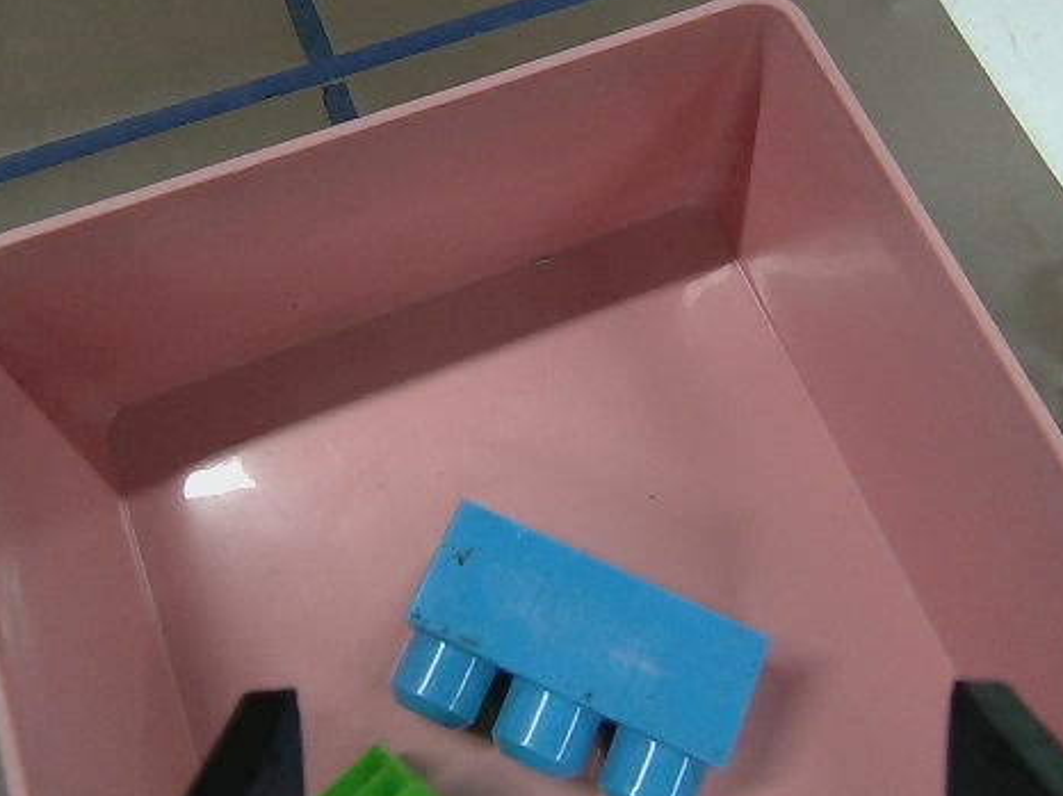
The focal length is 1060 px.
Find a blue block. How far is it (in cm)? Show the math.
Pixel: (594, 646)
Endpoints: (415, 597), (733, 740)
Span in pixels = √((733 - 415)² + (740 - 597)²) = 349 px
True span ≈ 9.4 cm
Depth = focal length · true span / span in pixels = 1060 · 9.4 / 349 = 28.6 cm
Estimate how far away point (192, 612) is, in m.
0.327
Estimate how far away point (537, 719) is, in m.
0.287
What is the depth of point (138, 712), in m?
0.283
